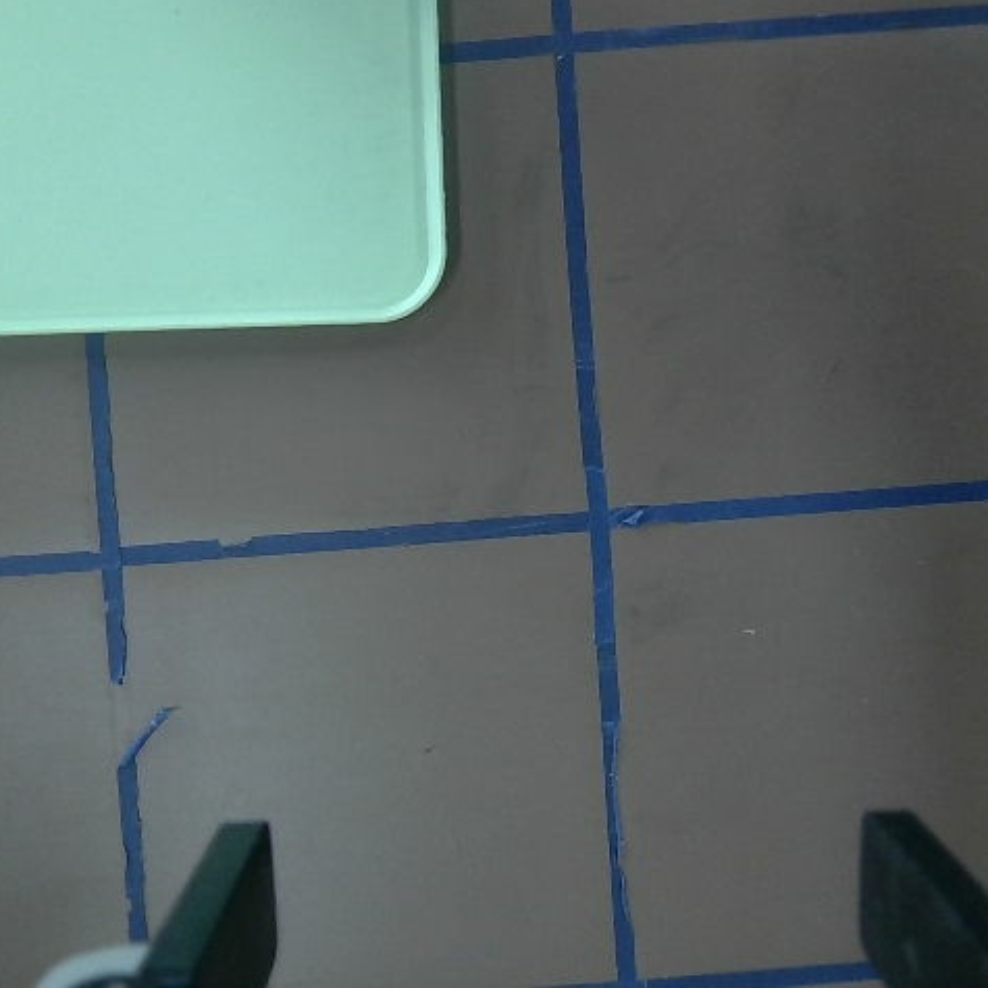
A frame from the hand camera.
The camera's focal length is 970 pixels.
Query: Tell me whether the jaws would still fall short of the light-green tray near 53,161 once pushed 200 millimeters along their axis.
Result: yes
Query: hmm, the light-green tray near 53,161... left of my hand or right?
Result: left
